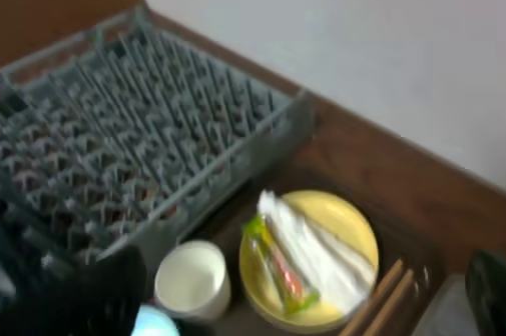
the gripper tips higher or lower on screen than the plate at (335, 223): lower
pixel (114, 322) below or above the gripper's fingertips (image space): below
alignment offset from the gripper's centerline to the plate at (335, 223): right by 4.7cm, down by 22.0cm
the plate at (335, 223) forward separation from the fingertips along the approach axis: 32.4cm
